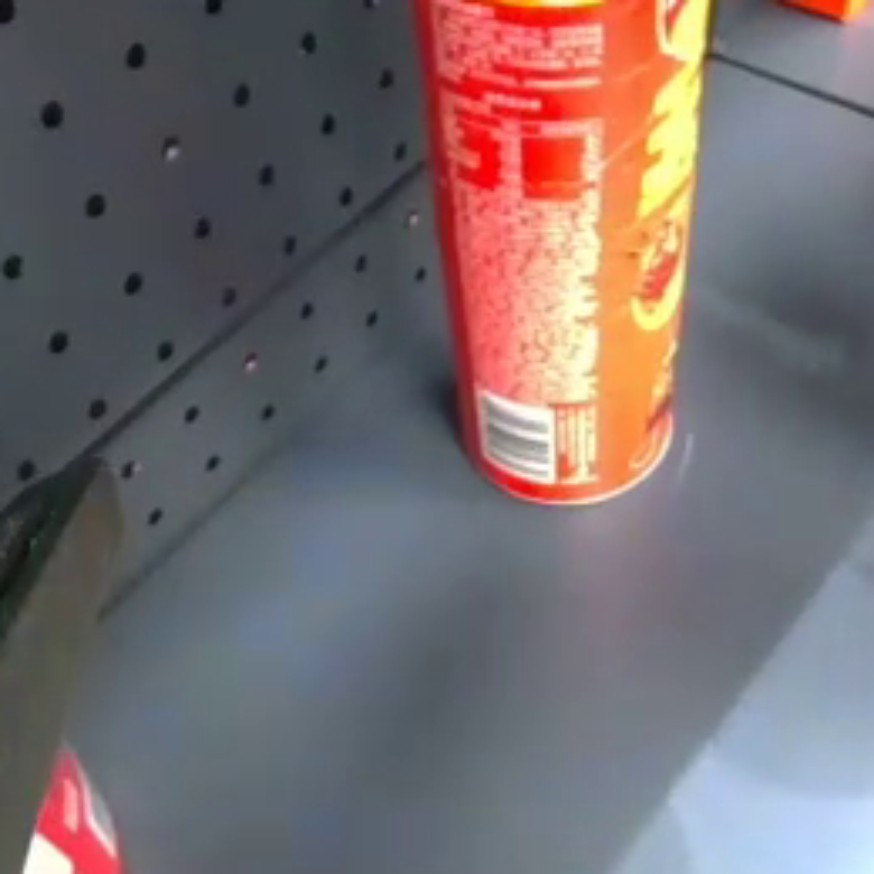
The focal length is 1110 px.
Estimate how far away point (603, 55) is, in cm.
22.1
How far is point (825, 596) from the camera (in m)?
0.309
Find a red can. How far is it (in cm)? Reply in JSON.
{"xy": [563, 25], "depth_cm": 21.5}
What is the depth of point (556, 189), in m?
0.246
